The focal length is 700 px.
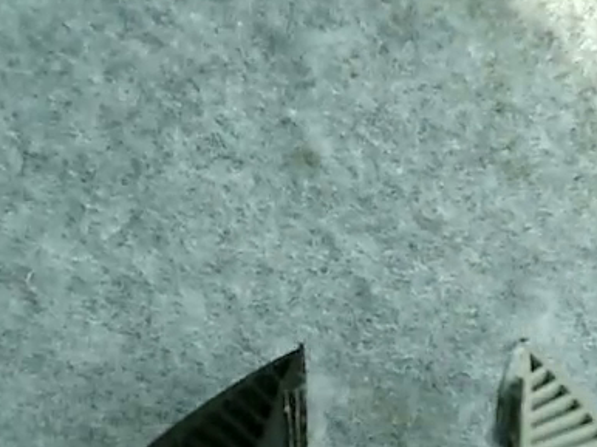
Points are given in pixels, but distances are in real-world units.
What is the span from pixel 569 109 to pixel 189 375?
9.9 cm

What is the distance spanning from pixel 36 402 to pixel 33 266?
0.03m

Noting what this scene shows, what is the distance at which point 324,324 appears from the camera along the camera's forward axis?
6.00 inches

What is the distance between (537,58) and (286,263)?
2.53 inches

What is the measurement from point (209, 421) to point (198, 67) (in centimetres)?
6.7

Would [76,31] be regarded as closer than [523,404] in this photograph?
No

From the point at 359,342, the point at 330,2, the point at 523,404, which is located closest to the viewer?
the point at 523,404

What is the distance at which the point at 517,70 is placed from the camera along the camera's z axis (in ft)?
0.44

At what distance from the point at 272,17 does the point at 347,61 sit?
16 mm

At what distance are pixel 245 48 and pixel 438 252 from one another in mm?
56

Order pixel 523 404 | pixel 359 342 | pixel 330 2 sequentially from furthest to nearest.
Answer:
pixel 359 342 → pixel 330 2 → pixel 523 404

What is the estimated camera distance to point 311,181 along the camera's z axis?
0.468ft

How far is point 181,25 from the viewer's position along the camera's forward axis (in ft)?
0.44

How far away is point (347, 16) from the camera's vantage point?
0.13m

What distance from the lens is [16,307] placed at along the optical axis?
0.15m

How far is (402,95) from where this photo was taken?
137 mm

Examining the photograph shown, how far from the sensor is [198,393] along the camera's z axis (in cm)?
15.9

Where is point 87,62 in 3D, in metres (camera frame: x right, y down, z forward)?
(-0.040, -0.030, 0.138)

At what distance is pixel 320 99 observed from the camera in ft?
0.45

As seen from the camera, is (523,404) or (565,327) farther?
(565,327)

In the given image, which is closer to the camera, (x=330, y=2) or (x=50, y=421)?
(x=330, y=2)

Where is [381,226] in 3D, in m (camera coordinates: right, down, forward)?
(0.017, 0.001, 0.145)

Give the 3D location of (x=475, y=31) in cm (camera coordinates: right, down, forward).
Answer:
(3.3, -3.6, 13.3)
